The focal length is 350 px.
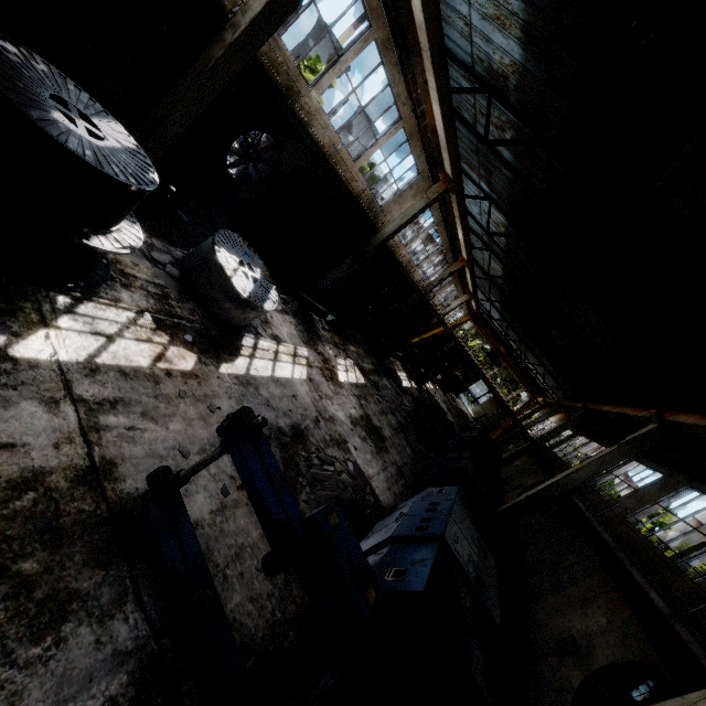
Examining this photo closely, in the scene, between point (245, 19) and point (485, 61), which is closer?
point (245, 19)

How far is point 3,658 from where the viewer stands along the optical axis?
249cm

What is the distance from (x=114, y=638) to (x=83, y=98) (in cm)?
638

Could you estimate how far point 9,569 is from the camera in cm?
278

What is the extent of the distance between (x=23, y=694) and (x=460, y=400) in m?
47.8

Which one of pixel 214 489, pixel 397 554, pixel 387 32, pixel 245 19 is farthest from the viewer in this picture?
pixel 387 32

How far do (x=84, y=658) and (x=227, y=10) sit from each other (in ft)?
41.8

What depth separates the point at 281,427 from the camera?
7266 mm

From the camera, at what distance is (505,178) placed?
49.5ft

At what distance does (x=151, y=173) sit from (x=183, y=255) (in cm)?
289

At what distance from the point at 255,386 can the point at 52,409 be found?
380 cm

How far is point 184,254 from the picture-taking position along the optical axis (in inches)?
320

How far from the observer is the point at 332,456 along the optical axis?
829cm

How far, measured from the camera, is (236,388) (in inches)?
268

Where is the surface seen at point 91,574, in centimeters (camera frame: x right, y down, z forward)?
(-236, 200, 319)

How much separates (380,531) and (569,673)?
7109 mm

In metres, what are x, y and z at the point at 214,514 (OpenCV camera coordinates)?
(-1.82, 2.13, 4.64)

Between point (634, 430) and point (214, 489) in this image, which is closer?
point (214, 489)

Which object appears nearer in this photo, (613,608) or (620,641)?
(620,641)

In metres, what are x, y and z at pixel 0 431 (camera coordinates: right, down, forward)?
(-3.28, 0.73, 3.29)

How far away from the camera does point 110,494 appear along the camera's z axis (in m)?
3.74

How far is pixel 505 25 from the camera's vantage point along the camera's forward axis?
360 inches

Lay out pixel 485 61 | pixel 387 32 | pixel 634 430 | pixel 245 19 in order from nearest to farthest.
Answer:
pixel 245 19 → pixel 485 61 → pixel 387 32 → pixel 634 430
